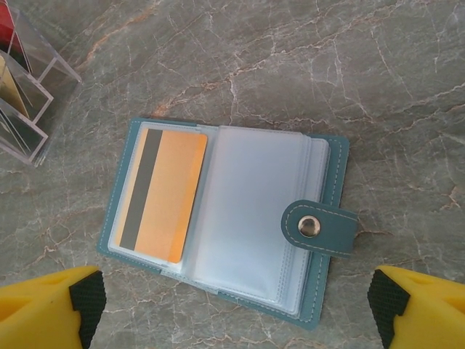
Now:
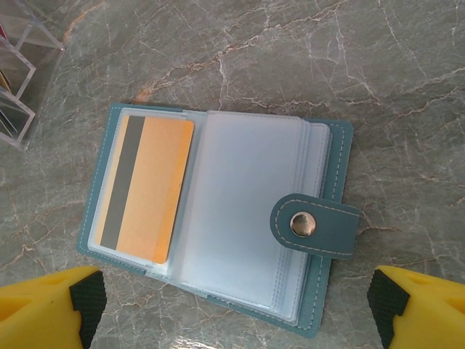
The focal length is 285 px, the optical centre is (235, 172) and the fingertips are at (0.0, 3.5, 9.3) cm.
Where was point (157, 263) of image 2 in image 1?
[172, 263]
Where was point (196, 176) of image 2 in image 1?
[209, 183]
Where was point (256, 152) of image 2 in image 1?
[264, 163]
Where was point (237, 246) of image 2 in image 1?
[246, 247]
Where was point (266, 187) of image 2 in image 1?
[272, 194]
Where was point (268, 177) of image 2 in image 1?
[274, 185]
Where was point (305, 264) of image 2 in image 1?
[306, 263]
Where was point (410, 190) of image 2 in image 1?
[399, 198]
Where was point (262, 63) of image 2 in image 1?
[269, 84]
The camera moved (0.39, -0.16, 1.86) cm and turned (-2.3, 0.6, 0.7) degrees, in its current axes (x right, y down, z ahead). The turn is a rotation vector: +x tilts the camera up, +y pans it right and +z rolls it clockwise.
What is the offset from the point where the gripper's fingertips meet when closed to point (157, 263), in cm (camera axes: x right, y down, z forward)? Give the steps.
In image 1: (172, 263)
Lens distortion: small
Corrected for the turn = (172, 263) rotated by (2.3, -0.6, -0.7) degrees = (171, 252)
Parallax in x = 171 - 157 = 14 px
Pixels from centre = 171 - 235 = -64 px
Depth = (focal length * move right - pixels from centre * move ahead) / parallax = (285 * 0.39 - (-64) * 1.86) / 14 = (111.15 - (-119.04)) / 14 = 230.19 / 14 = 16.4 cm
Right of the camera = (x - centre x) * depth / focal length = (157 - 235) * 16.4 / 285 = -4.5 cm
Down from the camera = (y - centre y) * depth / focal length = (263 - 172) * 16.4 / 285 = 5.2 cm
From the fingertips = (right, down, depth) - fingertips = (-4.5, 5.2, 16.4) - (0.0, 3.5, 9.3) = (-4.5, 1.7, 7.1) cm
Between the fingers? no
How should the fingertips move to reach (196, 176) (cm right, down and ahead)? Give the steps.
In image 1: (209, 183)
Lens distortion: small
Corrected for the turn = (209, 183) rotated by (2.3, -0.6, -0.7) degrees = (206, 172)
Parallax in x = 206 - 196 = 10 px
Pixels from centre = 206 - 235 = -29 px
Depth = (focal length * move right - pixels from centre * move ahead) / parallax = (285 * 0.39 - (-29) * 1.86) / 10 = (111.15 - (-53.94)) / 10 = 165.09 / 10 = 16.5 cm
Right of the camera = (x - centre x) * depth / focal length = (196 - 235) * 16.5 / 285 = -2.3 cm
Down from the camera = (y - centre y) * depth / focal length = (176 - 172) * 16.5 / 285 = 0.2 cm
From the fingertips = (right, down, depth) - fingertips = (-2.3, 0.2, 16.5) - (0.0, 3.5, 9.3) = (-2.3, -3.3, 7.2) cm
Between the fingers? no
